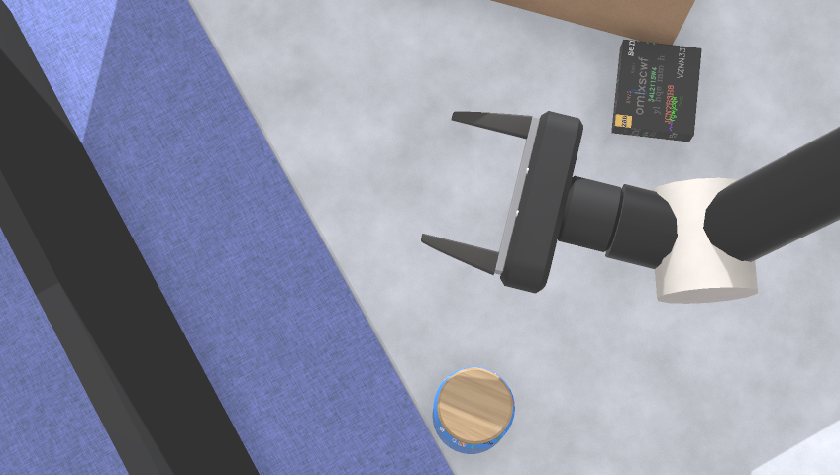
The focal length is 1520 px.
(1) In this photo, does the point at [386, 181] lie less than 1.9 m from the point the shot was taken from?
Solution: Yes
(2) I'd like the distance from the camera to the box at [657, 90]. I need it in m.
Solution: 1.34 m
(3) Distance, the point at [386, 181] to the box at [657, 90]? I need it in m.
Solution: 0.25 m
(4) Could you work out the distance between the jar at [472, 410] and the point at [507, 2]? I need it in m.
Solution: 0.39 m
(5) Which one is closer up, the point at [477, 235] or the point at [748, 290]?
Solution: The point at [748, 290]
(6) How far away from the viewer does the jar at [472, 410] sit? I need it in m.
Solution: 1.20 m
